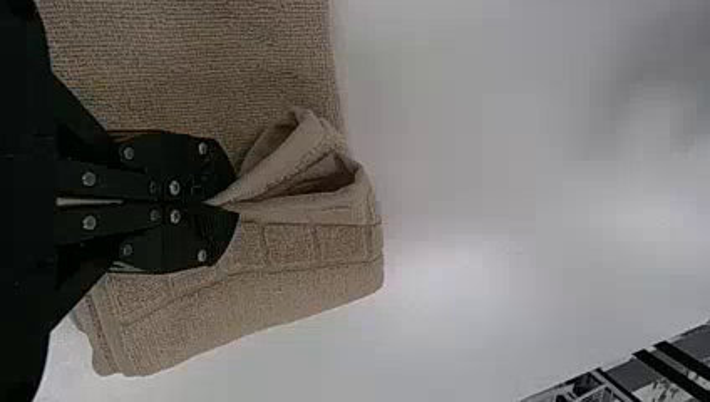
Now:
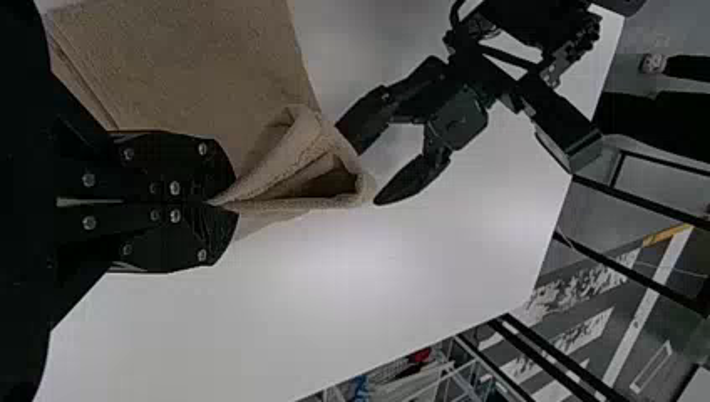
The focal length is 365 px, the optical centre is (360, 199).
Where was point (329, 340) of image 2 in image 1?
[426, 374]
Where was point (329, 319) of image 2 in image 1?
[425, 343]
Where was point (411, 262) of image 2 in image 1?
[543, 256]
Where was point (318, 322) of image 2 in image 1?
[410, 348]
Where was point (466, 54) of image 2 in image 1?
out of view
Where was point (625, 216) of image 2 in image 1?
out of view
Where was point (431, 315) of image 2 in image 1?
[573, 336]
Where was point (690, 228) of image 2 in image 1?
out of view
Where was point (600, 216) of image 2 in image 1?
out of view
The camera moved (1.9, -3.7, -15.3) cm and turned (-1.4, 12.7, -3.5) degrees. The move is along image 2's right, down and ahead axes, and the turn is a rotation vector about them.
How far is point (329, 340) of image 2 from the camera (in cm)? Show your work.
Match in image 1: (426, 374)
Lens distortion: small
Without the rotation = (426, 374) rotated by (1.4, -12.7, 3.5) degrees = (334, 362)
Shift in y = 362 - 340 = 22 px
Pixels from centre = 362 - 199 = 163 px
Depth = (focal length * move down - pixels from centre * move ahead) / shift = (365 * (-3.7) - 163 * (-15.3)) / 22 = (-1350.5 - (-2493.9)) / 22 = 1143.4 / 22 = 52.0 cm
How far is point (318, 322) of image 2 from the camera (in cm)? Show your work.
Match in image 1: (410, 348)
Lens distortion: small
Without the rotation = (410, 348) rotated by (1.4, -12.7, 3.5) degrees = (320, 338)
Shift in y = 338 - 322 = 16 px
Pixels from centre = 338 - 199 = 139 px
Depth = (focal length * move down - pixels from centre * move ahead) / shift = (365 * (-3.7) - 139 * (-15.3)) / 16 = (-1350.5 - (-2126.7)) / 16 = 776.2 / 16 = 48.5 cm
